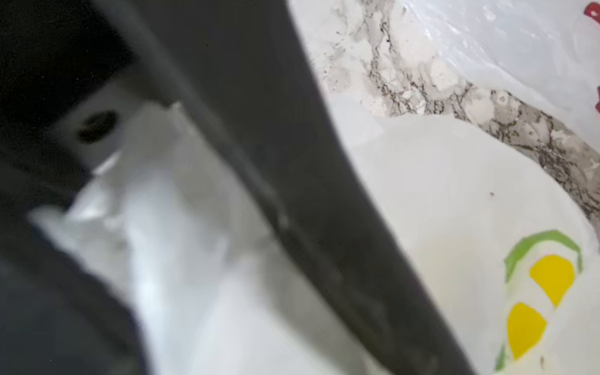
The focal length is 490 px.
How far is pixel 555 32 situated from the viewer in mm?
265

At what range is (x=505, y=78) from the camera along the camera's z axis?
27.3cm

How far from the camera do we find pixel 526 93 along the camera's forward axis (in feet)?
0.89

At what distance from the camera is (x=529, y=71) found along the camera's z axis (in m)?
0.27

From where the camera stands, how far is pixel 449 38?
0.29 meters

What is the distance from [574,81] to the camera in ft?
0.85

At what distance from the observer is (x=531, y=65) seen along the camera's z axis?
26.9 centimetres

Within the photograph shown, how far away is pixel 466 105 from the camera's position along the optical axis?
0.35 m

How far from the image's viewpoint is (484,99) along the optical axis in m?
0.34
